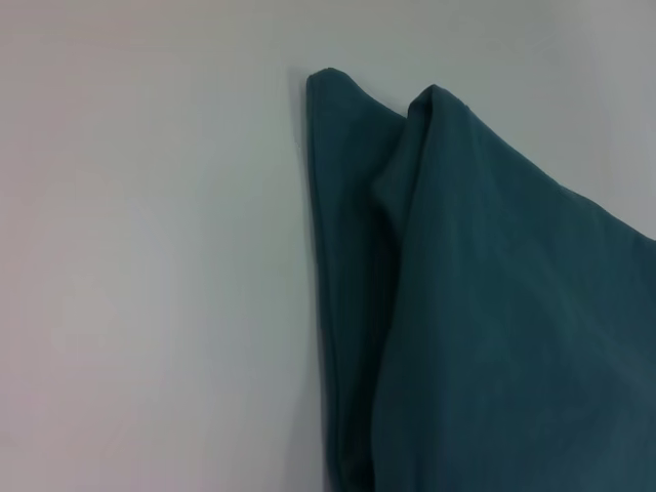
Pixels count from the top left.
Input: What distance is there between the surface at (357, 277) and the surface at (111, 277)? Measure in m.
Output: 0.108
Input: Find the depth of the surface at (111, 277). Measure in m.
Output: 0.203
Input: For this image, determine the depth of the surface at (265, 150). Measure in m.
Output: 0.278
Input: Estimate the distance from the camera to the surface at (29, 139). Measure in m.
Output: 0.212
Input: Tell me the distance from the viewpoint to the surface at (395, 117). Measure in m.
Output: 0.351
